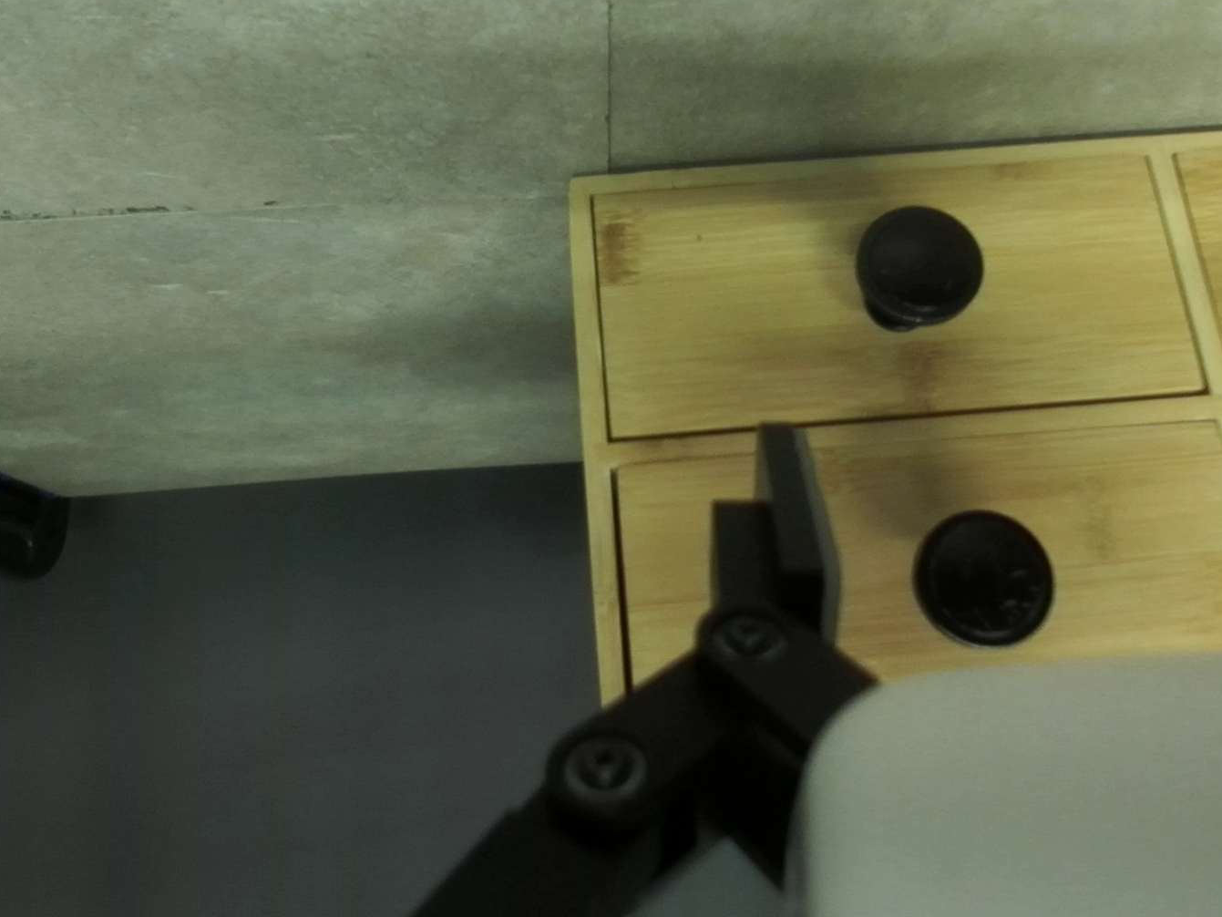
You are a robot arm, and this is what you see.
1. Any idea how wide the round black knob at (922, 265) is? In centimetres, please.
3.1 cm
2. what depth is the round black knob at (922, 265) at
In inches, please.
9.2 in
